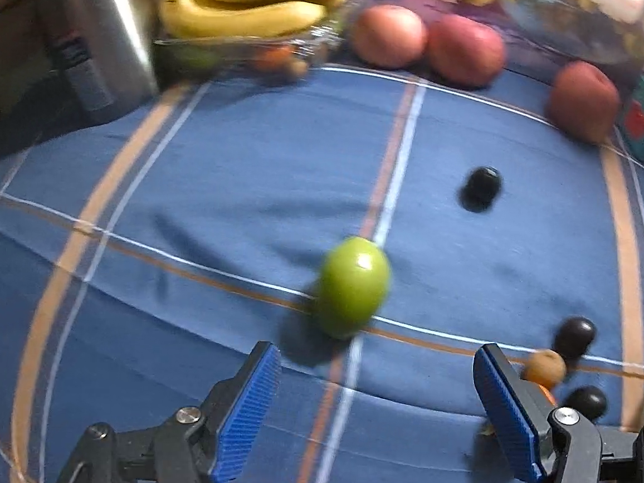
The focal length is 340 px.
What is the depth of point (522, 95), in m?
0.304
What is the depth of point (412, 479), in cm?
15.3
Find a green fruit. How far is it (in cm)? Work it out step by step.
Position in the image: (352, 288)
Edge pixels: (331, 336), (371, 241)
Apparent size = sqrt((371 - 331)**2 + (336 - 241)**2) = 103 px
Actual size ~ 5.4 cm
Distance from the camera = focal length * actual size / apparent size = 340 * 5.4 / 103 = 17.8 cm
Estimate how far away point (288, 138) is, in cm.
24.8
